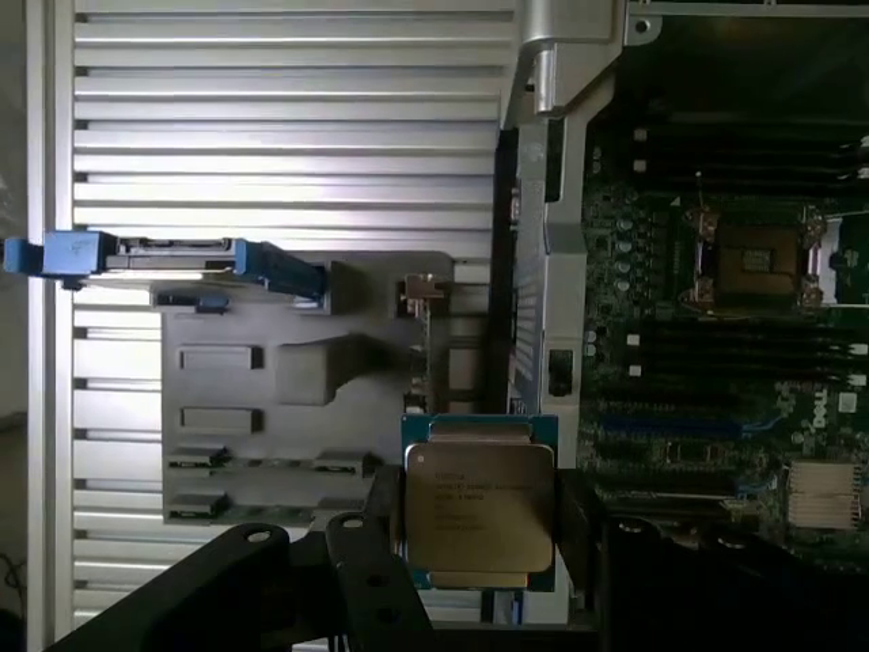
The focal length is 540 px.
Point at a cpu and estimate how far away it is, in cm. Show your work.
Position in the image: (478, 501)
Edge pixels: (479, 416), (479, 587)
Size in the image = 587 - 416 = 171 px
Physical size ≈ 4.4 cm
Depth = focal length · physical size / size in the image = 540 · 4.4 / 171 = 13.9 cm
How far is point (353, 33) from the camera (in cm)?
39.4
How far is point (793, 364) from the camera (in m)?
0.365
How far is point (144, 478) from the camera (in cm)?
41.3
